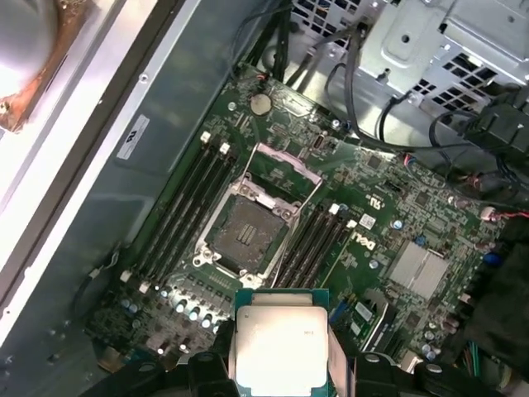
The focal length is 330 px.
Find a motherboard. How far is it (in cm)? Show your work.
Position in the image: (270, 203)
Edges: (161, 195), (435, 356)
Size in the image = √((435 - 161)² + (356 - 195)²) = 318 px
True size ≈ 30.5 cm
Depth = focal length · true size / size in the image = 330 · 30.5 / 318 = 31.7 cm
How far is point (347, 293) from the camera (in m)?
0.32
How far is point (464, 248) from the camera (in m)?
0.32
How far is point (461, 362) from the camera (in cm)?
29.3
